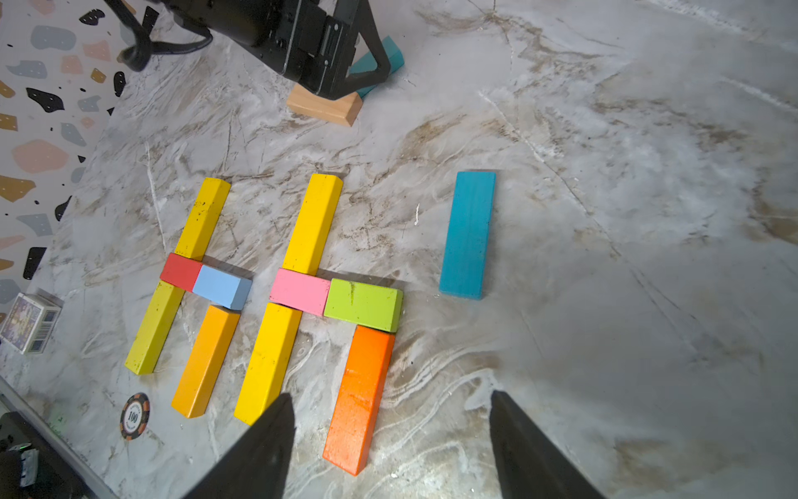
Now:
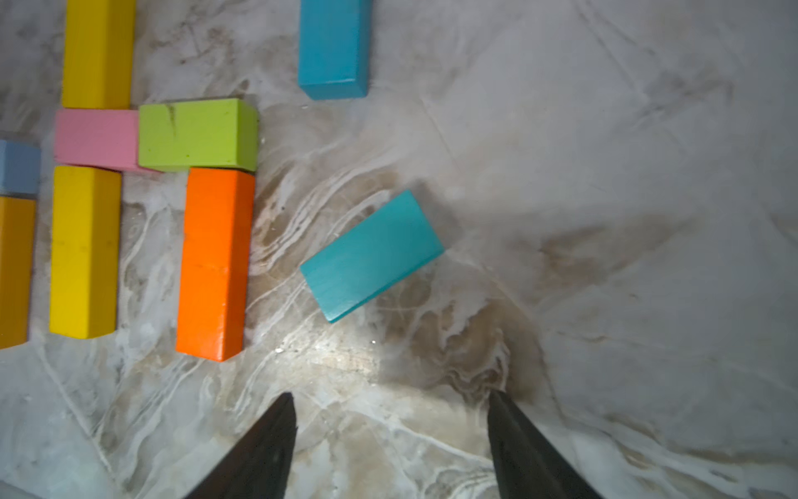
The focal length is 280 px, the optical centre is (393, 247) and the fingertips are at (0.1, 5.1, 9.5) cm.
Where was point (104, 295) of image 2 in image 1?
[274, 396]
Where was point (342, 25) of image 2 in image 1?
[473, 262]
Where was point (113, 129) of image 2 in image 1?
[312, 288]
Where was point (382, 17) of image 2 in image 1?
[495, 252]
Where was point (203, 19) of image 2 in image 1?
[375, 228]
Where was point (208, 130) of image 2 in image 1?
[374, 305]
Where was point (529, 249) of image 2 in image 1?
[605, 445]
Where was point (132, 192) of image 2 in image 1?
[306, 324]
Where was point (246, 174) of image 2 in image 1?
[392, 336]
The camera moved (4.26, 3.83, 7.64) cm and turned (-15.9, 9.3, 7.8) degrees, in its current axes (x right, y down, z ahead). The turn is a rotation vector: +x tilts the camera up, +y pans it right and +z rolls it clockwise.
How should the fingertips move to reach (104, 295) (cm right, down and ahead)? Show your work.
In image 1: (274, 396)
Lens distortion: small
Without the rotation = (274, 396) rotated by (15.9, -9.3, -7.8) degrees = (249, 331)
Shift in x = 249 − 104 = 145 px
Pixels from centre = 249 − 393 = -144 px
Depth = (focal length × move right − pixels from centre × move ahead) / shift = (280 × 4.26 − (-144) × 7.64) / 145 = (1192.8 − (-1100.16)) / 145 = 2292.96 / 145 = 15.8 cm
Right of the camera ≈ -16.3 cm
Down from the camera ≈ 2.5 cm
From the fingertips = (right, down, depth) − fingertips = (-16.3, 2.5, 15.8) − (0.1, 5.1, 9.5) = (-16.4, -2.6, 6.3) cm
Would closing now pinch that exact spot? no
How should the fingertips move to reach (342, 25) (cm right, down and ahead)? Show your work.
In image 1: (473, 262)
Lens distortion: small, but non-square pixels can throw off triangulation
Depth ≈ 12.0 cm
Right of the camera ≈ -2.2 cm
Down from the camera ≈ -8.9 cm
From the fingertips = (right, down, depth) − fingertips = (-2.2, -8.9, 12.0) − (0.1, 5.1, 9.5) = (-2.3, -14.0, 2.5) cm
Would closing now pinch that exact spot? no
